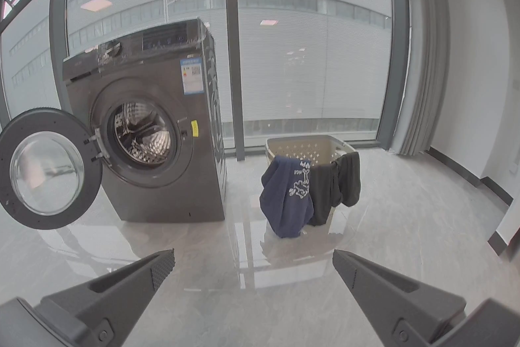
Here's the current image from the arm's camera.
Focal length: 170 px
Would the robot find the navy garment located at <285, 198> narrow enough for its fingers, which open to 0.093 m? No.
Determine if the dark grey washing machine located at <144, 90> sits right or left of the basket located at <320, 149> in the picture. Left.
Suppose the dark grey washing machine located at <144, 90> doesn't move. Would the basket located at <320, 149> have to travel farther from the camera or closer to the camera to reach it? Closer.
